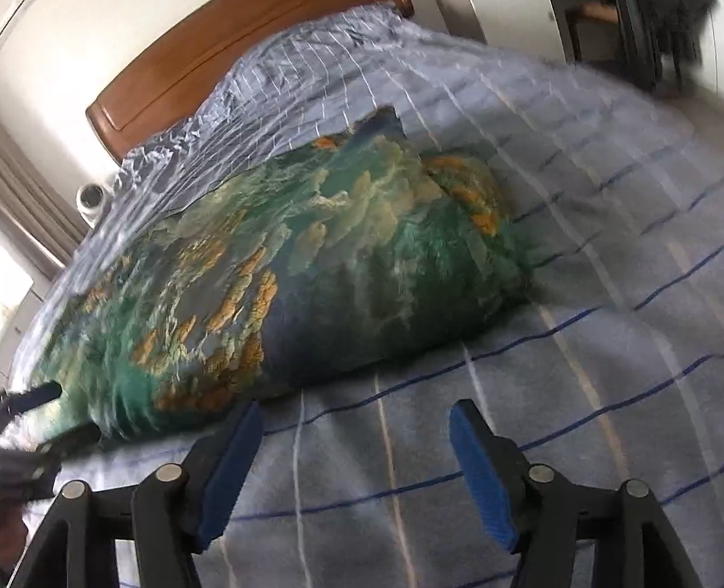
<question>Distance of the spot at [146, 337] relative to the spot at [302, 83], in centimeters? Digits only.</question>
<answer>105.2</answer>
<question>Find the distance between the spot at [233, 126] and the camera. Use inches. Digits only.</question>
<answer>40.3</answer>
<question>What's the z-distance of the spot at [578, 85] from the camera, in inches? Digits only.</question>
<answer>10.7</answer>
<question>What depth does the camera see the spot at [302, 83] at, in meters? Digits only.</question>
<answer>0.979</answer>
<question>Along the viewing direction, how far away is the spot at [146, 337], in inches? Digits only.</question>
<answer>7.8</answer>
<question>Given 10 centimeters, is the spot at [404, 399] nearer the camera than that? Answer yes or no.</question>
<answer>no</answer>
